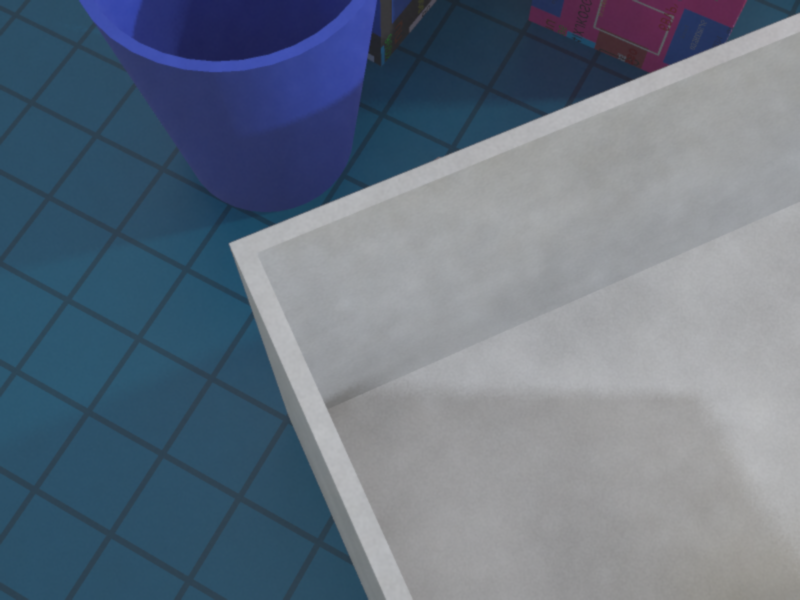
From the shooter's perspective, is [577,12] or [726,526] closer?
[726,526]

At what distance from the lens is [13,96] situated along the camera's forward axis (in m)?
0.35

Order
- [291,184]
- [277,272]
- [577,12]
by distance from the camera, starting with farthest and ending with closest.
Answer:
[577,12], [291,184], [277,272]

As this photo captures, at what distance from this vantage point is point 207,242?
0.33 metres

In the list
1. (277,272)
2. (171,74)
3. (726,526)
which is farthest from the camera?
(726,526)

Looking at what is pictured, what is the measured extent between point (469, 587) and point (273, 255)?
5.18 inches

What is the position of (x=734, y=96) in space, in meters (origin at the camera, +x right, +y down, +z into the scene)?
(0.076, -0.046, 0.233)

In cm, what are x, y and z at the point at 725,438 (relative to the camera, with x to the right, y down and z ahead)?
(9.6, 4.1, 30.4)

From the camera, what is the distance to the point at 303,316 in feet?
0.77

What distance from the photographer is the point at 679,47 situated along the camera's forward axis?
338 millimetres

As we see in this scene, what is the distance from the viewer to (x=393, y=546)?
0.29 metres

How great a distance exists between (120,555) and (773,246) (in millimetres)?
221

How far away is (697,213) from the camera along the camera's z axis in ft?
0.98

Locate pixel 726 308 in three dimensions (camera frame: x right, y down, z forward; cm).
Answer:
(10.2, 0.3, 32.0)

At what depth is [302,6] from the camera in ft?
1.06

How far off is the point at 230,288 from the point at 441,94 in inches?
3.91

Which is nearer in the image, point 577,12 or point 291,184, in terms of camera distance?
point 291,184

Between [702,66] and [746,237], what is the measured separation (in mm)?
128

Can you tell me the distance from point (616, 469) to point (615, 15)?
0.489ft

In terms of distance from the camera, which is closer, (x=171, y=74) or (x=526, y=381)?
(x=171, y=74)

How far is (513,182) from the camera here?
22.1 centimetres

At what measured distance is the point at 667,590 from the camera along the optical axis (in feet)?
0.94

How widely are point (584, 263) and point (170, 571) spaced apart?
147 mm
